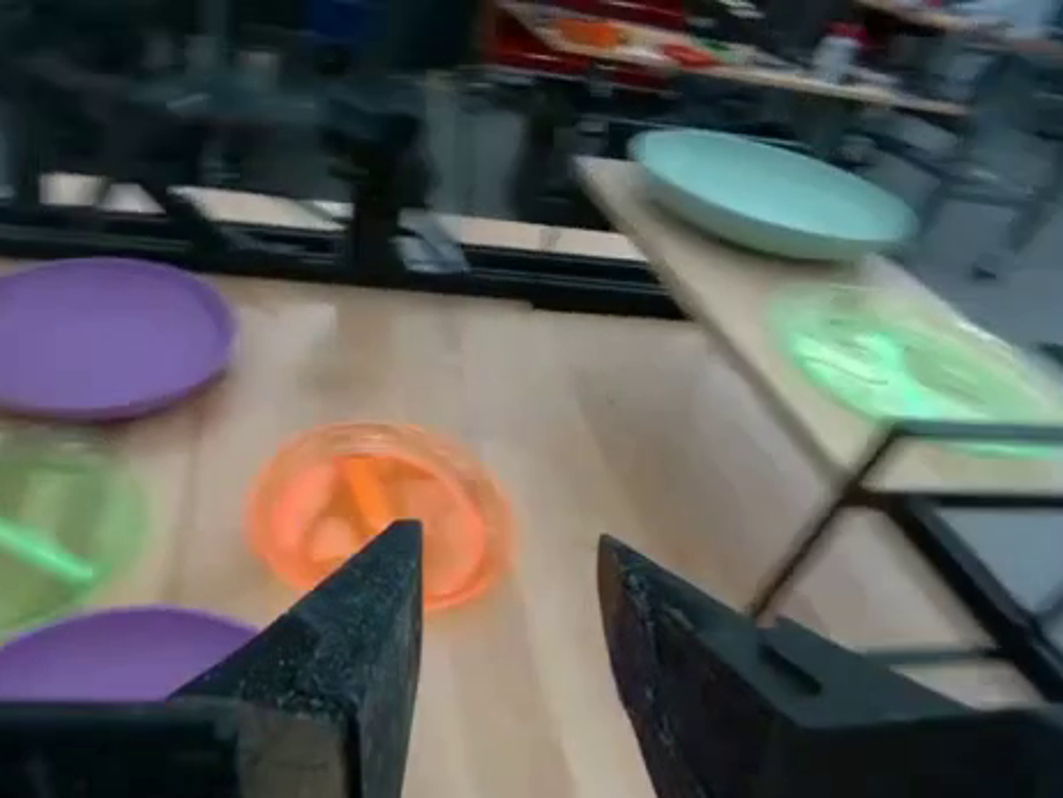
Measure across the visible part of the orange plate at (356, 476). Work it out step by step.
Actual span ≈ 15.6 cm
Edge pixels: (254, 492), (511, 532)
Span in the image = √((511 - 254)² + (532 - 492)²) = 260 px
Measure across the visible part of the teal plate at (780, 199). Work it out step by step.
Actual span ≈ 18.0 cm
Edge pixels: (630, 153), (899, 242)
Span in the image = √((899 - 630)² + (242 - 153)²) = 283 px
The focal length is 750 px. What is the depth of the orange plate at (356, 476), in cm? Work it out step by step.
Distance = focal length · actual span / span in the image = 750 · 15.6 / 260 = 45.0 cm
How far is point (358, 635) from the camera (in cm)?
7.0
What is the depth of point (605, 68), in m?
2.928
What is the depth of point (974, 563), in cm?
47.2
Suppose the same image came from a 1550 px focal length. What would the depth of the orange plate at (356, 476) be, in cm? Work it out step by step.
Distance = focal length · actual span / span in the image = 1550 · 15.6 / 260 = 93.0 cm
